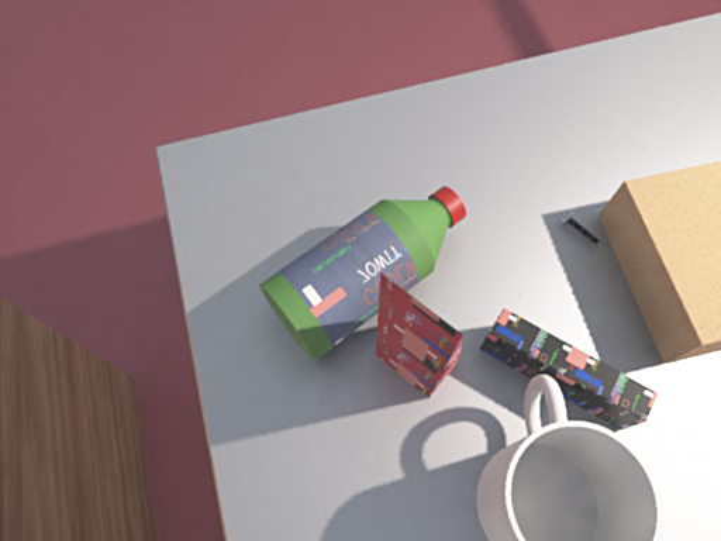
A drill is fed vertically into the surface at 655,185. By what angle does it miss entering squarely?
About 0 deg.
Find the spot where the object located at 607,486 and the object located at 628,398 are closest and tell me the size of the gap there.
About 13 mm.
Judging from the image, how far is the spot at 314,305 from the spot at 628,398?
About 216 mm.
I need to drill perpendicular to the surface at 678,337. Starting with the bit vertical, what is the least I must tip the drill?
About 90 deg.
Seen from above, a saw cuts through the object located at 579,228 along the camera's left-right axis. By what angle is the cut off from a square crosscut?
About 43 deg.
